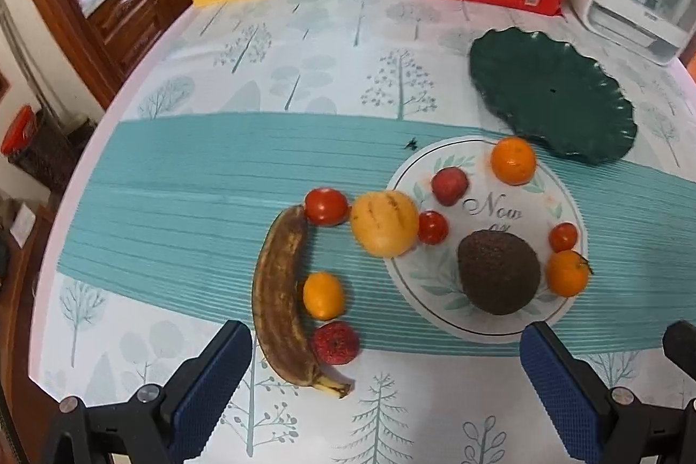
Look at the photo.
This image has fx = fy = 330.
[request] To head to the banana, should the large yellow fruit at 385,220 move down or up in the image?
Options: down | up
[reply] down
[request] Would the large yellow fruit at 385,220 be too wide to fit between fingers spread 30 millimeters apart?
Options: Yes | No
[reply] Yes
